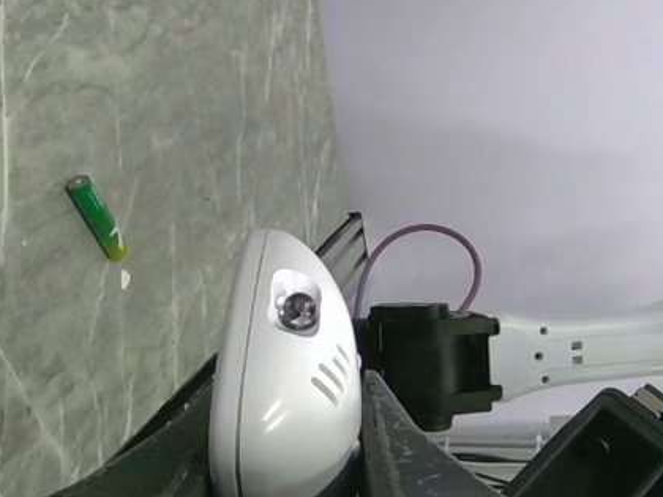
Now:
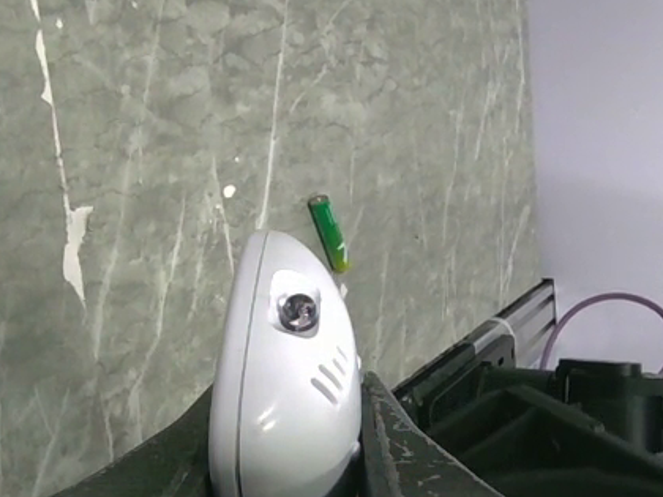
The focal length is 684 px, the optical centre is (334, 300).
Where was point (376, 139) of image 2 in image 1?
[145, 96]
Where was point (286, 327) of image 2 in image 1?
moved
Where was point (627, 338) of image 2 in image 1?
[433, 270]
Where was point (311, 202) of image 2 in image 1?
[69, 186]
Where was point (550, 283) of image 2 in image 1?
[357, 217]
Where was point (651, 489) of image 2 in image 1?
moved
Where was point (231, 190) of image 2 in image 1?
out of view
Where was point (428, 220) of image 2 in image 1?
[219, 177]
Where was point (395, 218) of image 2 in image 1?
[179, 183]
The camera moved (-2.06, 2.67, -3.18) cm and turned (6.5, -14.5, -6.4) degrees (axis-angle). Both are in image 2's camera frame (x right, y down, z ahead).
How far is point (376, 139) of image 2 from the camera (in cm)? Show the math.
Same point in image 1: (145, 96)
Lens distortion: small
Corrected for the turn = (145, 96) rotated by (-6.5, 14.5, 6.4) degrees = (343, 174)
Disparity in y = 174 - 139 = 35 px
Pixels from centre = 174 - 300 = -126 px
Depth = (focal length * move down - pixels from centre * move ahead) / disparity = (684 * 2.67 - (-126) * (-3.18)) / 35 = (1826.28 - 400.68) / 35 = 1425.6 / 35 = 40.7 cm
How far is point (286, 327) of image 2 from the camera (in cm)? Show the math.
Same point in image 1: it moved, so can't triangulate
Depth by eye ~ 9.8 cm
